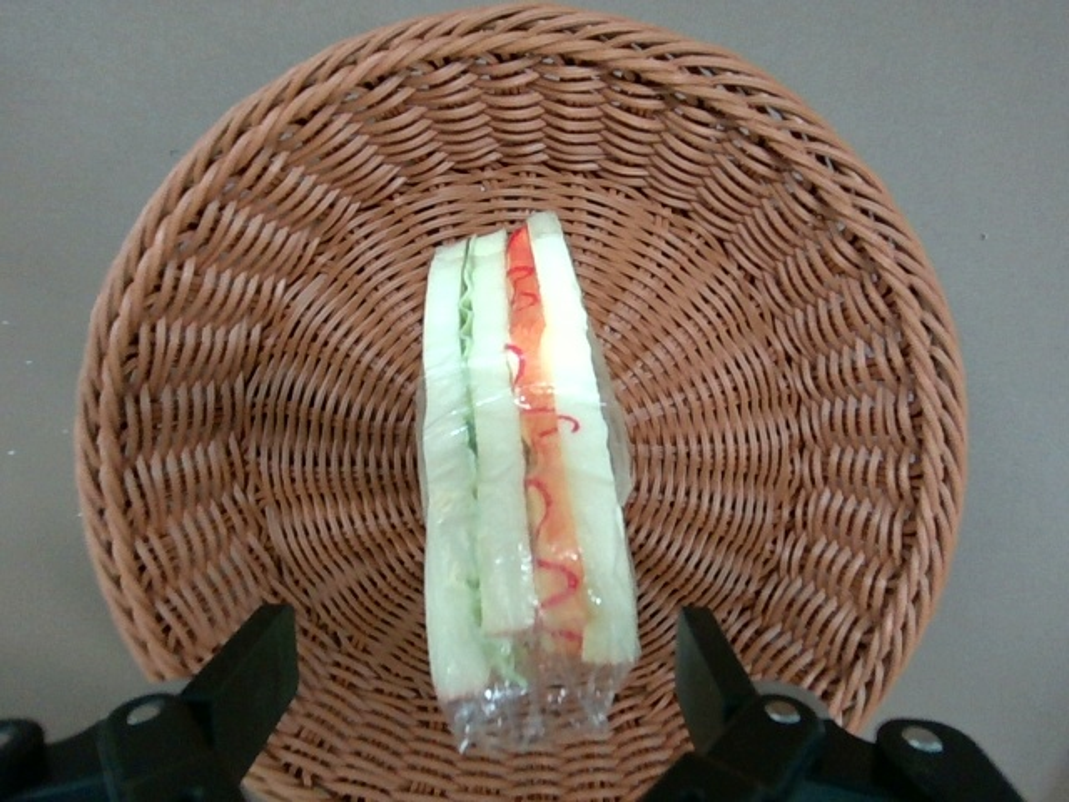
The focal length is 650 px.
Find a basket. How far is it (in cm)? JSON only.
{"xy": [765, 304], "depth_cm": 24.9}
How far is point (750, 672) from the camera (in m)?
0.25
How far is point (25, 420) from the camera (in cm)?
26.4
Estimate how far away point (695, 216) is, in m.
0.24
